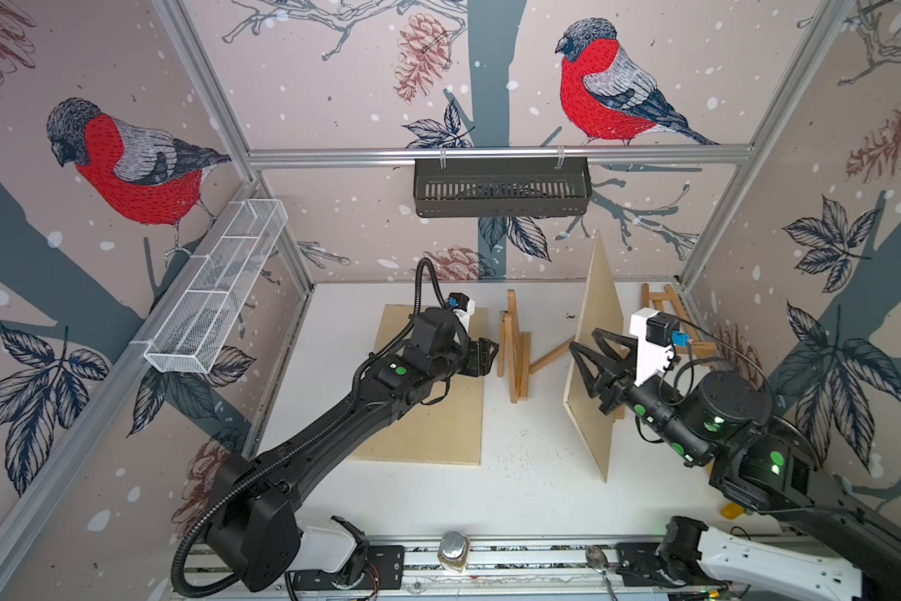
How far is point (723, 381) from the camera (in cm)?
41.7
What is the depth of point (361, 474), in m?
0.862
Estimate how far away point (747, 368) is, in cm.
98.3
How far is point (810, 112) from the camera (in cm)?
84.9
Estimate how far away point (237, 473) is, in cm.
42.1
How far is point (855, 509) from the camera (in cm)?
42.2
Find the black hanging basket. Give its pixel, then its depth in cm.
(540, 187), 95.4 cm
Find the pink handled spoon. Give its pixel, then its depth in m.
(594, 555), 0.773 m
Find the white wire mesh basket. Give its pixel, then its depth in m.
(189, 338), 0.711 m
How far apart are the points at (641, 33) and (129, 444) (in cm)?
164.1
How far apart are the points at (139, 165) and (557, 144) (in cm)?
82.5
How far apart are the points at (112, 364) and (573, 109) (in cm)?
99.5
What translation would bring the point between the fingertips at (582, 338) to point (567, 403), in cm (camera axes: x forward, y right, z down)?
5.0, -1.1, 10.5
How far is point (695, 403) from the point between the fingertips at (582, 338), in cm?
18.3
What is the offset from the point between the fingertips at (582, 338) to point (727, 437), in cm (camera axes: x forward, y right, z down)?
-15.0, 11.5, 9.7
